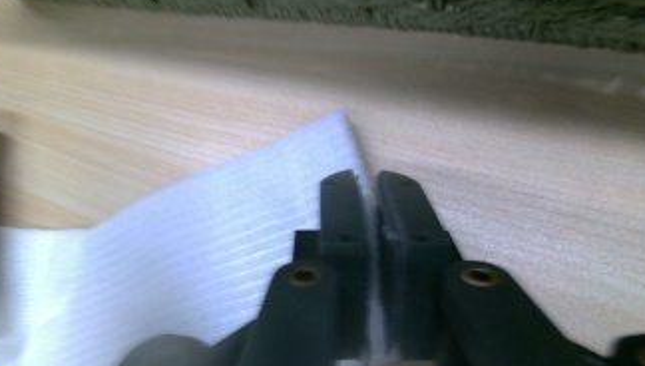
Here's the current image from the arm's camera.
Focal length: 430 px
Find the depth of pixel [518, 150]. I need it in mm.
about 110 mm
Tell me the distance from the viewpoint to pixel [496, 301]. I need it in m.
about 0.062 m
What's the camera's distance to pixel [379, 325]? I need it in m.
about 0.082 m
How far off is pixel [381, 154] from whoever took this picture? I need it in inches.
about 4.8 in
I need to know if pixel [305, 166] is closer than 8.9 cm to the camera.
no
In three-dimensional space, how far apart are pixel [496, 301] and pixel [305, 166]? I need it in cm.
about 6.2 cm
